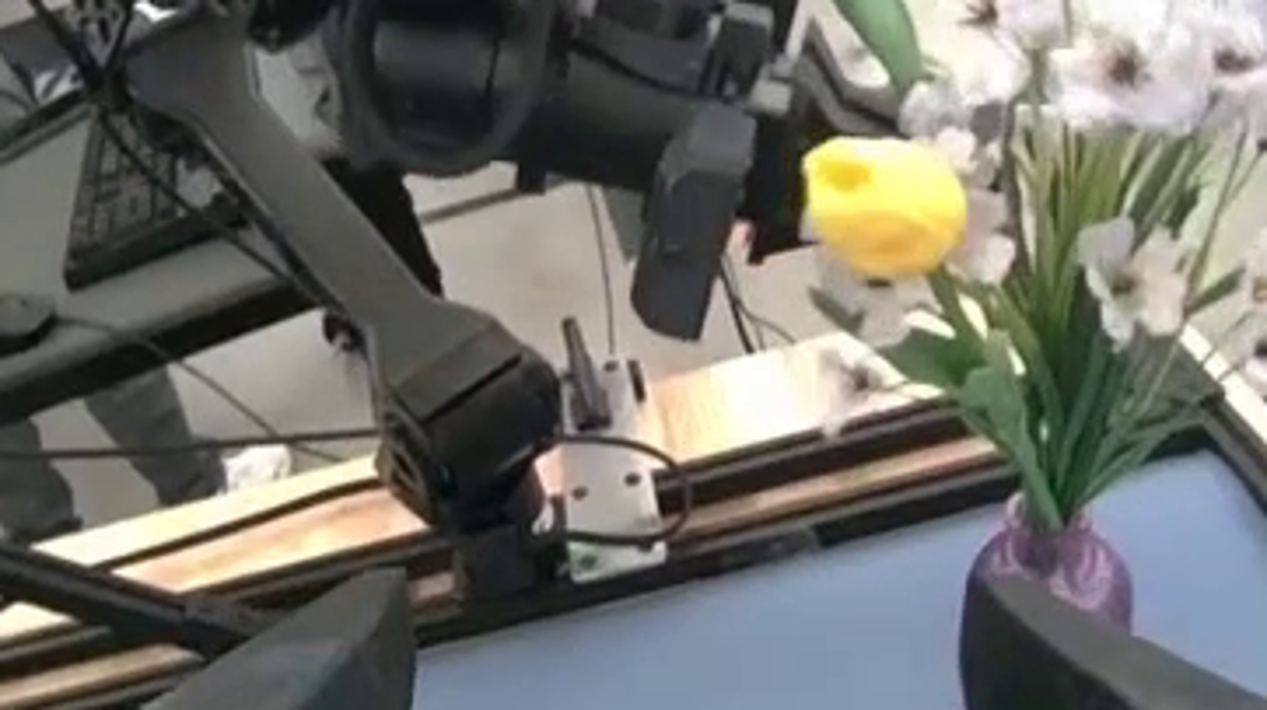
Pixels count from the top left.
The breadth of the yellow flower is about 4 centimeters.
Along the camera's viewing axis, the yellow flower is 27 centimeters out.
